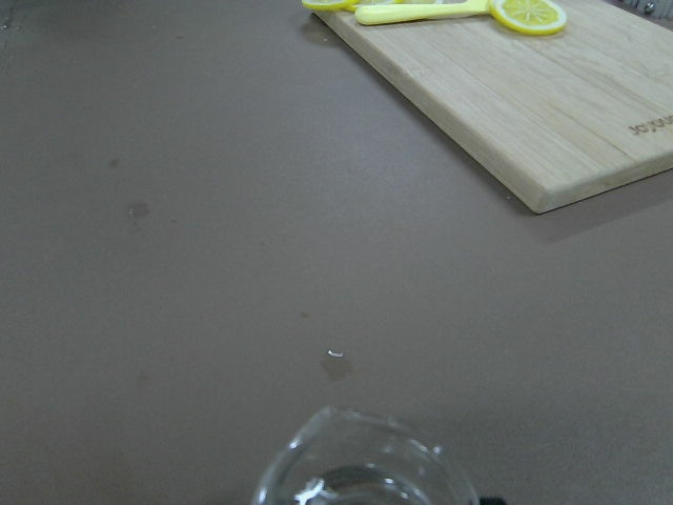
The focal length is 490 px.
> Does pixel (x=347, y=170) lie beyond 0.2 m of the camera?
Yes
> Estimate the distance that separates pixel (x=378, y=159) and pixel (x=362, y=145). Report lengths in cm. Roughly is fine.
2 cm
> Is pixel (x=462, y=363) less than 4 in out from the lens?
No
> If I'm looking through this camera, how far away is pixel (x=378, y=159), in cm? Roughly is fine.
30 cm
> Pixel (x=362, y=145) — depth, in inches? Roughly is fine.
12 in
